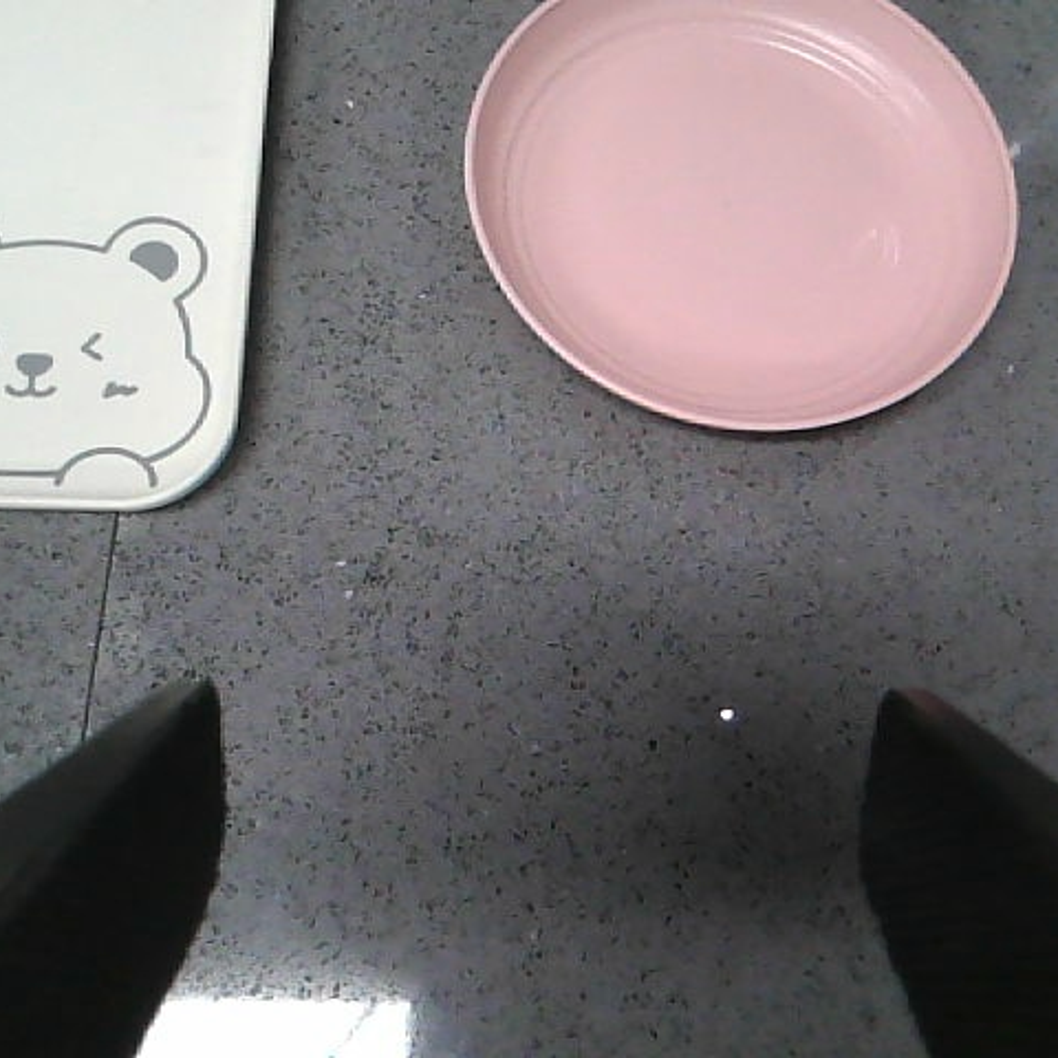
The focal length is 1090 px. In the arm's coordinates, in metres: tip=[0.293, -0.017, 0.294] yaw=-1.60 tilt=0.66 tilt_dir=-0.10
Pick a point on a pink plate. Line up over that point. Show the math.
Pink plate: at (743, 203)
Going straight down, the gripper lands at: (497, 803)
Gap right in the image ≈ 0.087 m
Gap up in the image ≈ 0.222 m
Image right, in the arm's axes = (cos(yaw), sin(yaw)) = (cos(-1.60), sin(-1.60)) = (-0.029, -1.000)
Image up, in the arm's axes = (-sin(yaw), cos(yaw)) = (1.000, -0.029)
Move = gap right · image right + gap up · image up = 0.087 · (-0.029, -1.000) + 0.222 · (1.000, -0.029) = (0.219, -0.093) m
Target = tip + move = (0.293, -0.017) + (0.219, -0.093) = (0.512, -0.110) m
Distance to move = √(0.219² + (-0.093)²) = 0.238 m
Lined up already (within 0.02 m)? 0.238 ≥ 0.02, so no
